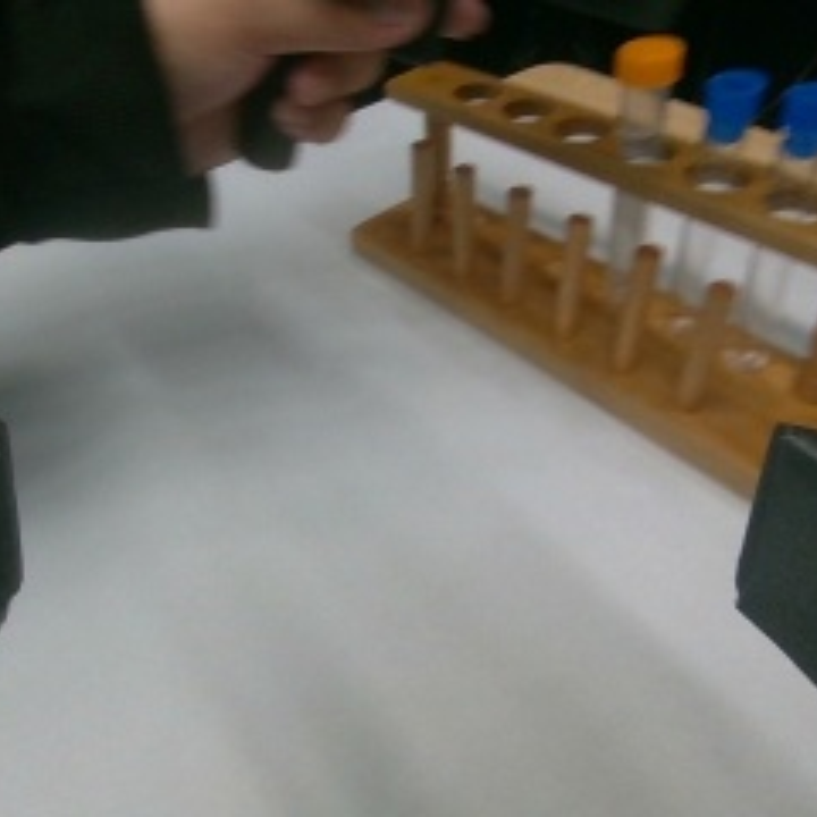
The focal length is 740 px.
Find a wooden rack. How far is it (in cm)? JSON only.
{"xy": [522, 280], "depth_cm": 33.0}
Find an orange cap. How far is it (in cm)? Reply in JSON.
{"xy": [651, 56], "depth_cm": 25.7}
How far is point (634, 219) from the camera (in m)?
0.30
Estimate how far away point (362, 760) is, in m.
0.22
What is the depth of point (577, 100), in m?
0.56
